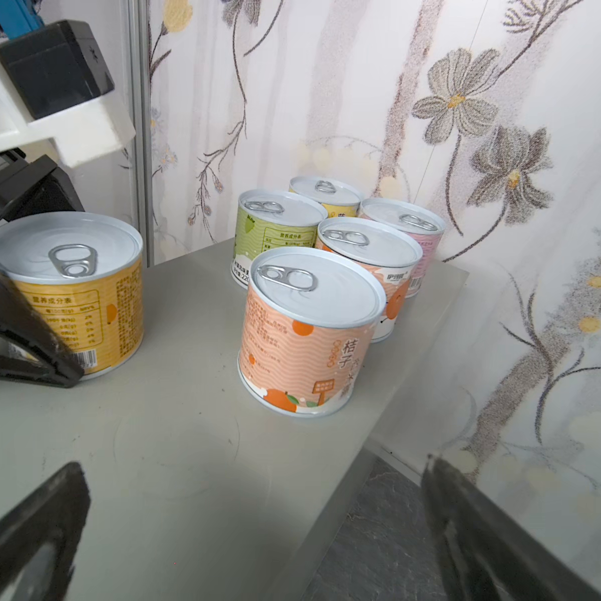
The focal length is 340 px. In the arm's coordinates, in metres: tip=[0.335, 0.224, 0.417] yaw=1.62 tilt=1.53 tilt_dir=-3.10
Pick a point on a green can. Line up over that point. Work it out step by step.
Green can: pixel (279, 218)
Spot straight below the gripper: (229, 586)
Gap right in the picture ≈ 0.022 m
Gap up in the picture ≈ 0.197 m
Picture right, in the arm's axes = (cos(yaw), sin(yaw)) = (cos(1.62), sin(1.62)) = (-0.049, 0.999)
Picture up, in the arm's axes = (-sin(yaw), cos(yaw)) = (-0.999, -0.049)
Move = gap right × picture right + gap up × picture up = 0.022 × (-0.049, 0.999) + 0.197 × (-0.999, -0.049) = (-0.198, 0.012) m
New position = tip + move = (0.335, 0.224) + (-0.198, 0.012) = (0.137, 0.236) m
Distance to move = √((-0.198)² + 0.012²) = 0.198 m
Lined up before moving (within 0.02 m)? 0.198 ≥ 0.02, so no
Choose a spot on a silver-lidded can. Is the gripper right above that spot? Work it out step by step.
Silver-lidded can: pixel (339, 197)
Spot straight below the gripper: (229, 586)
Gap right in the picture ≈ 0.085 m
Gap up in the picture ≈ 0.270 m
Picture right, in the arm's axes = (cos(yaw), sin(yaw)) = (cos(1.62), sin(1.62)) = (-0.049, 0.999)
Picture up, in the arm's axes = (-sin(yaw), cos(yaw)) = (-0.999, -0.049)
Move = gap right × picture right + gap up × picture up = 0.085 × (-0.049, 0.999) + 0.270 × (-0.999, -0.049) = (-0.274, 0.072) m
New position = tip + move = (0.335, 0.224) + (-0.274, 0.072) = (0.061, 0.296) m
Distance to move = √((-0.274)² + 0.072²) = 0.283 m
Lined up (within 0.02 m)? 0.283 ≥ 0.02, so no
